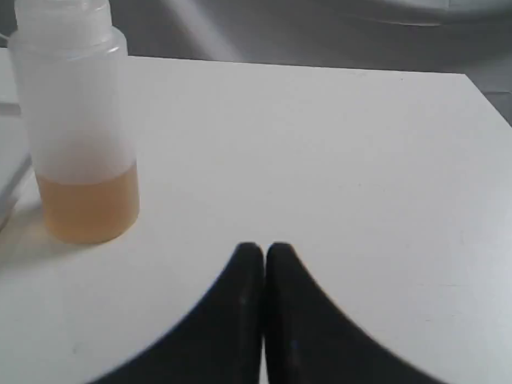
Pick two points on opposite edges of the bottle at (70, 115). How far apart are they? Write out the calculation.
Actual size: about 6.3 cm
Edges: (25, 125), (122, 105)
Size in pixels = sqrt((122 - 25)^2 + (125 - 105)^2) = 99 px
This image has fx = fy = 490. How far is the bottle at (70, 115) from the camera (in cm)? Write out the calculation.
Depth = focal length * actual size / size in pixels = 490 * 6.3 / 99 = 31.2 cm
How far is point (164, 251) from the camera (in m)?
0.372
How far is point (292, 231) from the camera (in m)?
0.407
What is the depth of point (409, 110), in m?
0.628
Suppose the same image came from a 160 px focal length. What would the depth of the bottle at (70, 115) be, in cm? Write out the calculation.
Depth = focal length * actual size / size in pixels = 160 * 6.3 / 99 = 10.2 cm
